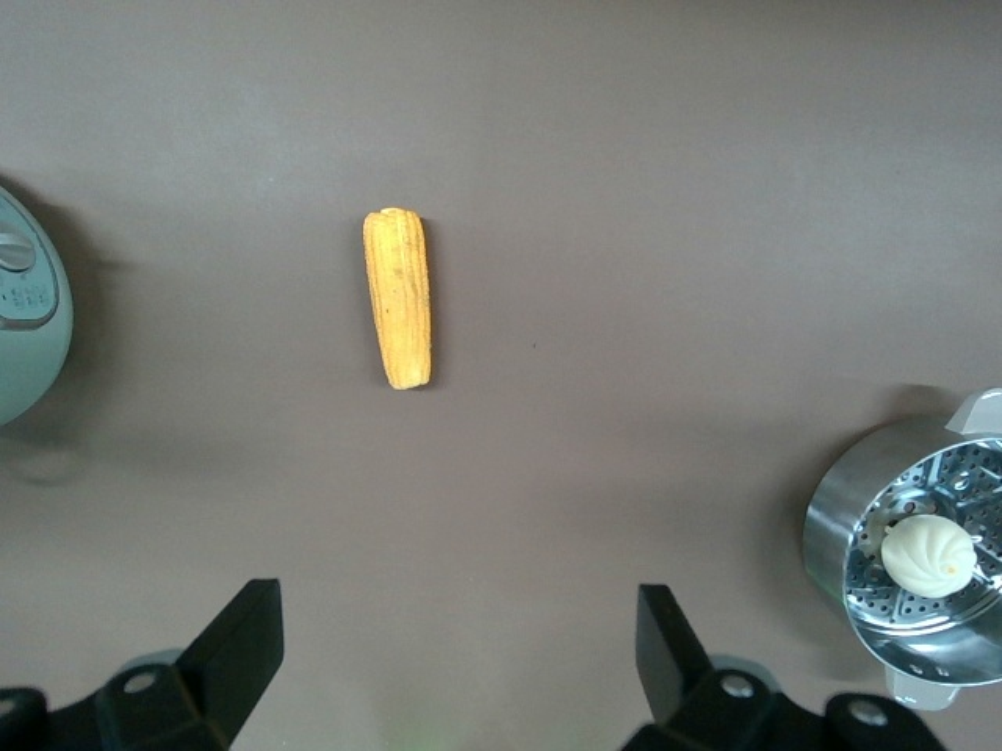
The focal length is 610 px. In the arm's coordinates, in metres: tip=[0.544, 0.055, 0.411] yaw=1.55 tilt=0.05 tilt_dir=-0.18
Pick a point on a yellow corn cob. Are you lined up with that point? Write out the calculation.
Yellow corn cob: at (392, 230)
Going straight down, the gripper lands at: (492, 367)
Offset right in the picture ≈ -0.082 m
Offset up in the picture ≈ 0.123 m
Picture right, in the arm's axes = (cos(yaw), sin(yaw)) = (cos(1.55), sin(1.55)) = (0.021, 1.000)
Picture up, in the arm's axes = (-sin(yaw), cos(yaw)) = (-1.000, 0.021)
Move = offset right · picture right + offset up · picture up = -0.082 · (0.021, 1.000) + 0.123 · (-1.000, 0.021) = (-0.125, -0.079) m
Target = tip + move = (0.544, 0.055) + (-0.125, -0.079) = (0.419, -0.024) m
Distance to move = √((-0.125)² + (-0.079)²) = 0.148 m
Lined up (within 0.02 m)? 0.148 ≥ 0.02, so no
